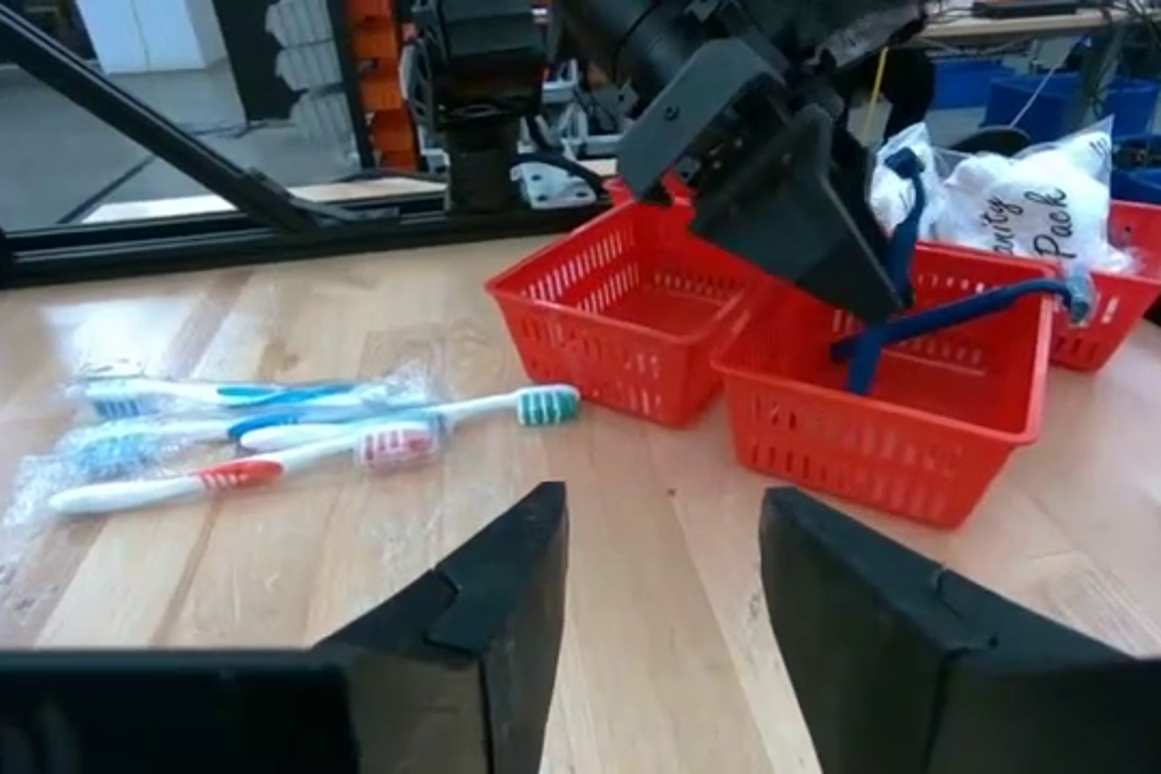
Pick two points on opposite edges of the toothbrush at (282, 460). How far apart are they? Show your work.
Real size ≈ 16.0 cm
Edges: (53, 498), (437, 435)
Apparent size = √((437 - 53)² + (498 - 435)²) = 389 px
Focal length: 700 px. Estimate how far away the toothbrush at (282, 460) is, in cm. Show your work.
Depth = focal length × real size / apparent size = 700 × 16.0 / 389 = 28.8 cm
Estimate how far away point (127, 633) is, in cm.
24.0
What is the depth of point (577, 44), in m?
0.32
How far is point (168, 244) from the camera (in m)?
0.50
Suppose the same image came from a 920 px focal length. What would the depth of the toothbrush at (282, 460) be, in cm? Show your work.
Depth = focal length × real size / apparent size = 920 × 16.0 / 389 = 37.8 cm
